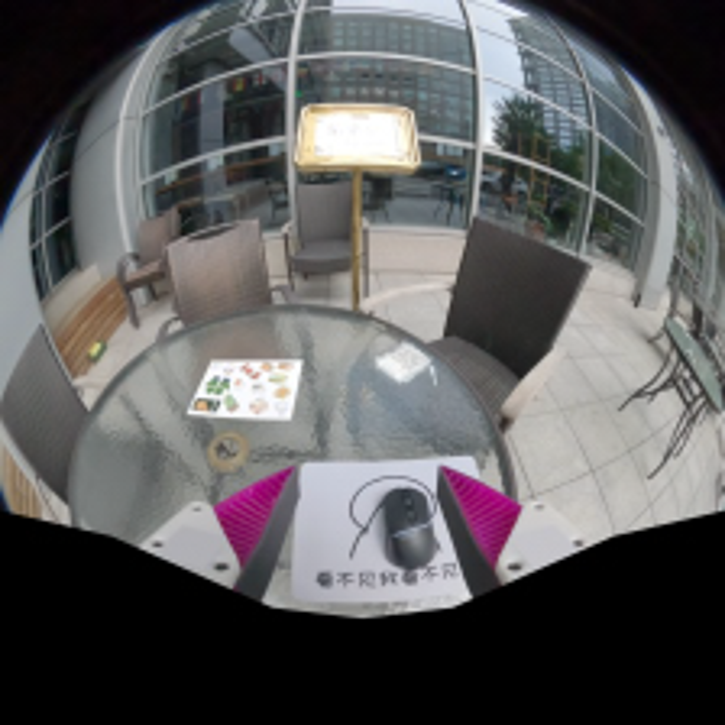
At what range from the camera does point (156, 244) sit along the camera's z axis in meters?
2.099

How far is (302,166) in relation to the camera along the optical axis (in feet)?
2.499

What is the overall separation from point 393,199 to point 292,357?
263.1 centimetres

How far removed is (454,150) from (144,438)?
3200 mm

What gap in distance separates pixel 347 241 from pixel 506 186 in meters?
1.859

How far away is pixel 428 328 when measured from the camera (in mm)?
2030

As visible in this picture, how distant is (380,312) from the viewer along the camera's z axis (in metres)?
2.189

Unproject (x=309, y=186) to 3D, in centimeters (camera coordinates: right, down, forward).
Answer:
(-44.9, -145.4, 199.2)

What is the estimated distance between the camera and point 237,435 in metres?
0.431

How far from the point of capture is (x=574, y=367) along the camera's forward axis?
1707mm

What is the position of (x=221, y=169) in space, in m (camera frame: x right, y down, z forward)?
(-1.471, -1.991, 2.138)

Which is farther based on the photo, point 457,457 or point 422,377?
point 422,377

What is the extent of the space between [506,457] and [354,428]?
255 millimetres

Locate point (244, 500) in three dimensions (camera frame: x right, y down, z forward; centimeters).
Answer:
(-5.3, 6.1, 10.7)

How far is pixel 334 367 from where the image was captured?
1.853 feet

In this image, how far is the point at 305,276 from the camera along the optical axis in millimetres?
2666

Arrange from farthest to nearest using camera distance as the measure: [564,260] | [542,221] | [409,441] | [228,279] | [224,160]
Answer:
1. [542,221]
2. [224,160]
3. [228,279]
4. [564,260]
5. [409,441]

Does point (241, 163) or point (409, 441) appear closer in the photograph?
point (409, 441)

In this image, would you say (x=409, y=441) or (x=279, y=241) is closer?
(x=409, y=441)

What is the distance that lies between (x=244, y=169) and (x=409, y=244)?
1905 millimetres

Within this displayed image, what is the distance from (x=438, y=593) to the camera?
0.803 ft

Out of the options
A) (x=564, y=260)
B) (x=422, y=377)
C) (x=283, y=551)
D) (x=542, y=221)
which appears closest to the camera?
(x=283, y=551)

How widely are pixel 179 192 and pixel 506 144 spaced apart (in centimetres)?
358.3
